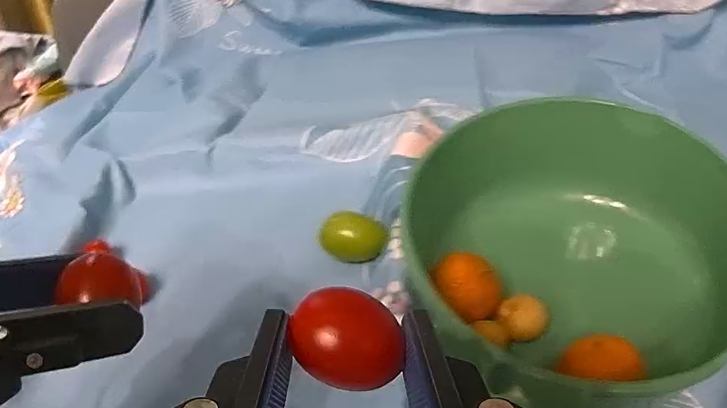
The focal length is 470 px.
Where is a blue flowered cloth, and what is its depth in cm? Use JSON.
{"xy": [245, 112], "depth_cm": 46.7}
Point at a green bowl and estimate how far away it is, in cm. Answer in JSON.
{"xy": [603, 211], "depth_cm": 28.3}
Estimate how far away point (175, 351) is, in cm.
27.6
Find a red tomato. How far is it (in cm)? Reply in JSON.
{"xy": [346, 338], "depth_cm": 10.6}
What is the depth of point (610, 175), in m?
0.280
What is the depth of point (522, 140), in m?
0.288
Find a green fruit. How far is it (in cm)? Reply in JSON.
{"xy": [350, 235], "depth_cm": 29.7}
